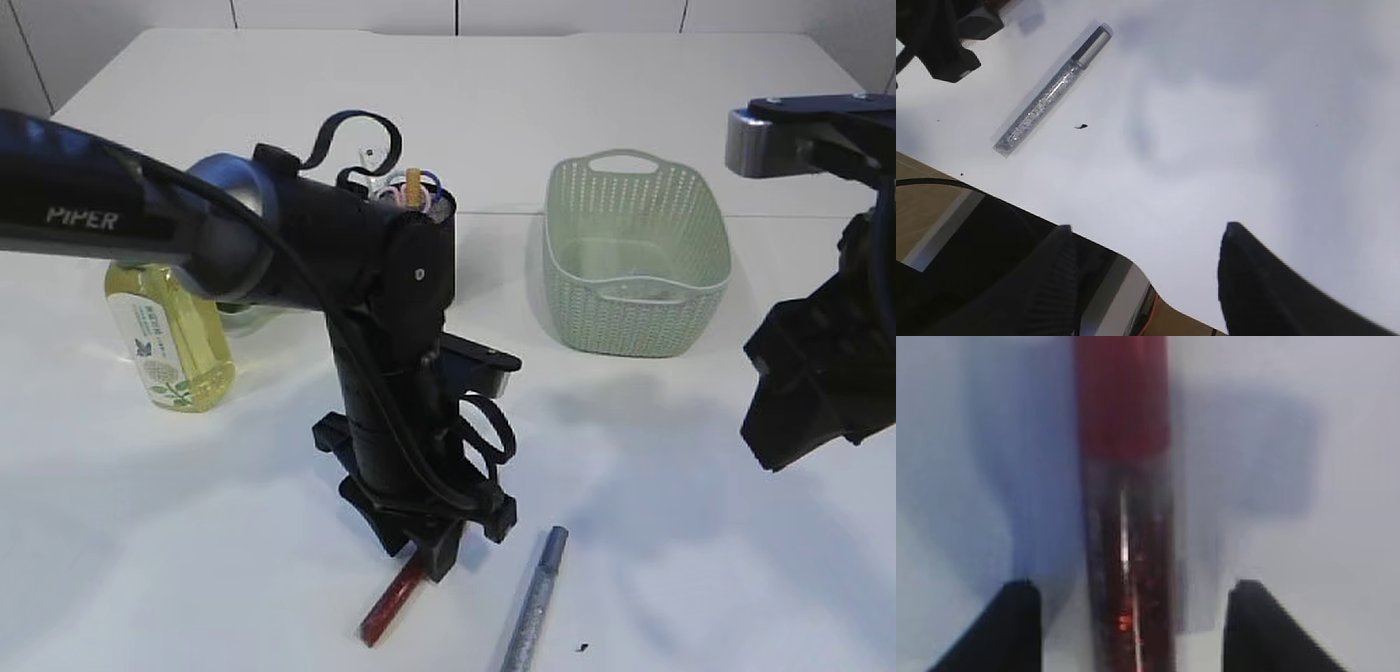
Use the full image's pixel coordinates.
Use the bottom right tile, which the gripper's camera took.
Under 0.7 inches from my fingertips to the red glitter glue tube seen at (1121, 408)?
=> no
